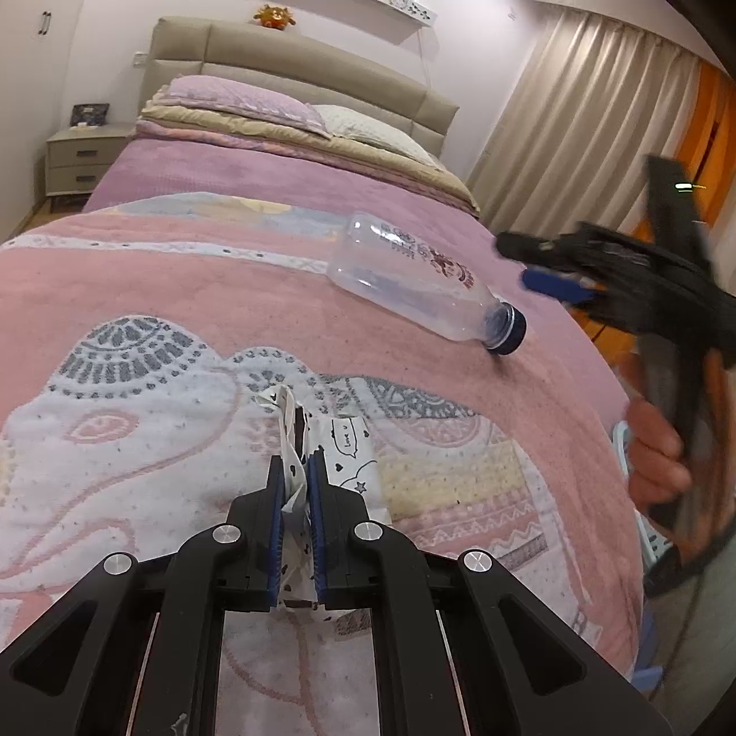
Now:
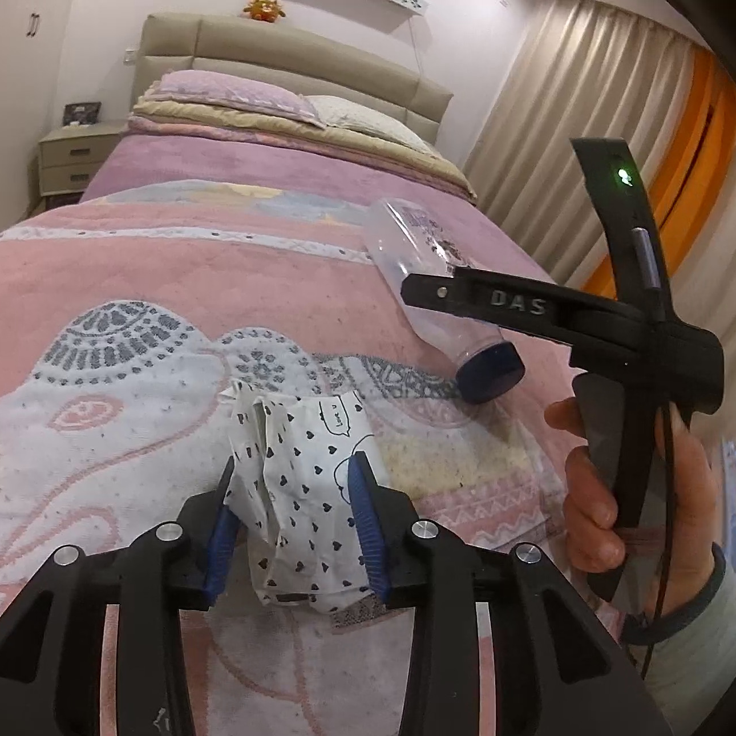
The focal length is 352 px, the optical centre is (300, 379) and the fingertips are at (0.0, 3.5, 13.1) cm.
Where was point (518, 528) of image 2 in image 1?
[511, 544]
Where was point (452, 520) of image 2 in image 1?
[448, 535]
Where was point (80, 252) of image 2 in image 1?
[93, 264]
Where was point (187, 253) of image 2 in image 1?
[199, 269]
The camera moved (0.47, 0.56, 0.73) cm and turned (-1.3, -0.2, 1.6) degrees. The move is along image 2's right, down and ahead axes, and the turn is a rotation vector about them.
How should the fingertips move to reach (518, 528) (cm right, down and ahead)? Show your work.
In image 1: (511, 544)
Lens distortion: too large to triangulate
Depth ≈ 14.2 cm
Right of the camera ≈ 11.1 cm
Down from the camera ≈ 7.6 cm
Offset = (right, down, depth) - fingertips = (11.1, 7.6, 14.2) - (0.0, 3.5, 13.1) = (11.1, 4.1, 1.1) cm
Is that point where the fingertips would close? no
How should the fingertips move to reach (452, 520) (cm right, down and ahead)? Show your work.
In image 1: (448, 535)
Lens distortion: too large to triangulate
Depth ≈ 13.7 cm
Right of the camera ≈ 6.8 cm
Down from the camera ≈ 6.3 cm
Offset = (right, down, depth) - fingertips = (6.8, 6.3, 13.7) - (0.0, 3.5, 13.1) = (6.8, 2.8, 0.6) cm
Is that point where the fingertips would close? no
